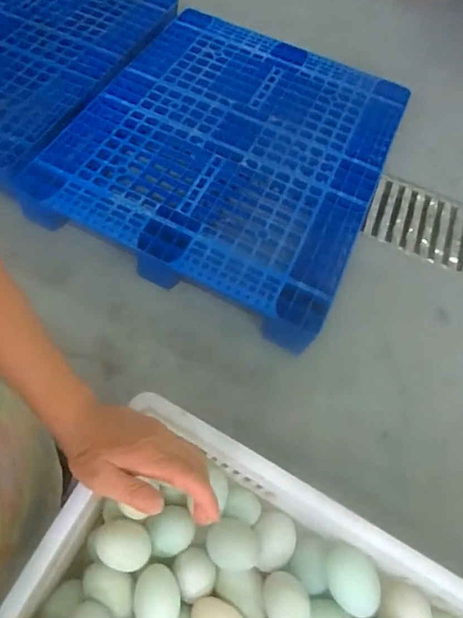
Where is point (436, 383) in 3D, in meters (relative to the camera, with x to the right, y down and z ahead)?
(0.573, 0.204, 1.355)

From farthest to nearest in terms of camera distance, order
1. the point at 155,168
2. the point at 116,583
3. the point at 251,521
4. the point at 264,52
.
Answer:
1. the point at 264,52
2. the point at 155,168
3. the point at 251,521
4. the point at 116,583

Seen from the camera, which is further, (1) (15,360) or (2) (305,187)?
(2) (305,187)

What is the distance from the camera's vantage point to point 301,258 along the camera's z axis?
4.300ft

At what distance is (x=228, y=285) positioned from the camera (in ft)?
3.974

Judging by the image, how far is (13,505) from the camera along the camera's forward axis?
0.470 m

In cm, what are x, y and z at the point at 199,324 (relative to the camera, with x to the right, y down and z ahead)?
(-9.9, 4.4, 136.0)

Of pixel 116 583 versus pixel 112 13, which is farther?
pixel 112 13

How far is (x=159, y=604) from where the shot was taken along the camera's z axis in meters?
0.439

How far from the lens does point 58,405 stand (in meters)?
0.370

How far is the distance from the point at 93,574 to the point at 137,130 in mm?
1377

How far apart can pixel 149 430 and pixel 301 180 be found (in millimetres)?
1256

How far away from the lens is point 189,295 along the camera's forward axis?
1.358 metres

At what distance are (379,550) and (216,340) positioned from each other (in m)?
0.944

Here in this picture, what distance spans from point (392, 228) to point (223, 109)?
753 mm

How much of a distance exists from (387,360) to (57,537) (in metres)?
1.122

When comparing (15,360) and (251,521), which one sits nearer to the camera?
(15,360)

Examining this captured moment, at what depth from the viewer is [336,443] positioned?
130.2cm

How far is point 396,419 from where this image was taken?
4.265 feet

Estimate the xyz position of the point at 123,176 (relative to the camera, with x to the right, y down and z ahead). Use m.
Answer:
(-0.354, -0.434, 1.403)

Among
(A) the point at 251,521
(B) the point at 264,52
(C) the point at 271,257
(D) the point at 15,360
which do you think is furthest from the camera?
(B) the point at 264,52

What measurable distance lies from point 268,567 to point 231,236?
98.7cm

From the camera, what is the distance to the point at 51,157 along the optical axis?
141.7 centimetres
